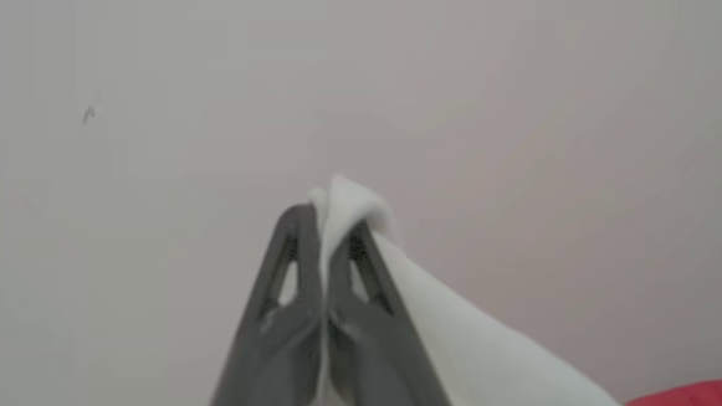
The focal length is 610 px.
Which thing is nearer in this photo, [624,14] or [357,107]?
[357,107]

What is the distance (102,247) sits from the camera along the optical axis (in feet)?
1.161

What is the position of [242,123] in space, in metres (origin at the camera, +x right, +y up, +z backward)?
(-0.068, 0.045, -0.344)

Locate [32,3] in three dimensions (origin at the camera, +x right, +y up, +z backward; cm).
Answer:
(-17.3, 10.6, -30.6)

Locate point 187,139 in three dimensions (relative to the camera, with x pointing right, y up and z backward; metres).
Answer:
(-0.099, 0.036, -0.339)

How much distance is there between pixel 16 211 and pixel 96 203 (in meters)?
0.043

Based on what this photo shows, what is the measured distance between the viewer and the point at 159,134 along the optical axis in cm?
33.4

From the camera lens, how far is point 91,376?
1.288ft

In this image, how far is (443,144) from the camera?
0.427 meters

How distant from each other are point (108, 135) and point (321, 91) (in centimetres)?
12.3

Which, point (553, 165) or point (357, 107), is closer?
point (357, 107)

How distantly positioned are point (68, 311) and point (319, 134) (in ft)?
0.620

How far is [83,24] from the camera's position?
1.024ft

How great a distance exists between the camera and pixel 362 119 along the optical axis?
36.3cm

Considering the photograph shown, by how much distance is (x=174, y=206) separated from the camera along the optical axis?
1.162ft

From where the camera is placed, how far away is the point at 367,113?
36.8cm

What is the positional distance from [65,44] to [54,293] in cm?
15.0

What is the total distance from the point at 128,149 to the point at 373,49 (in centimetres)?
15.9

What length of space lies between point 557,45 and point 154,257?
311 millimetres

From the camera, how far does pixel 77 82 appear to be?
1.036 ft
